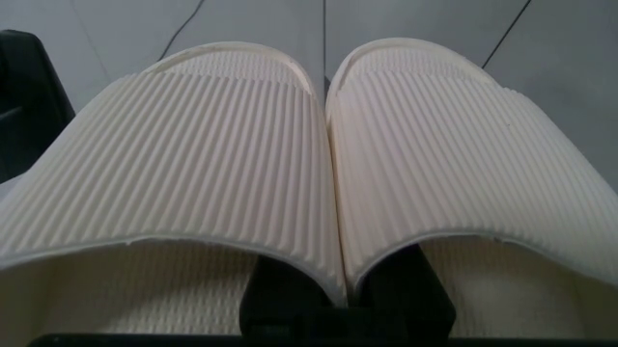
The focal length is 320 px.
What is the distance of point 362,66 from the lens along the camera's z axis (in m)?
0.156

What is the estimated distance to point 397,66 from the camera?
15.3 centimetres

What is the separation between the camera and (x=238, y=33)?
2.901 feet

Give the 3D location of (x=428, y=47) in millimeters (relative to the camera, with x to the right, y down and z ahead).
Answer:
(65, -68, 169)

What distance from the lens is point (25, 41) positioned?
0.363 m

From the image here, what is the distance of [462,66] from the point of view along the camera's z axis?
158 mm

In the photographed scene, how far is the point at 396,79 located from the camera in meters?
0.131

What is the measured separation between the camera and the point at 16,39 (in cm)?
36.2

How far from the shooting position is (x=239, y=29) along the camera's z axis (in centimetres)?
89.2

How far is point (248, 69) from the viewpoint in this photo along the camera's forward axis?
15.1cm
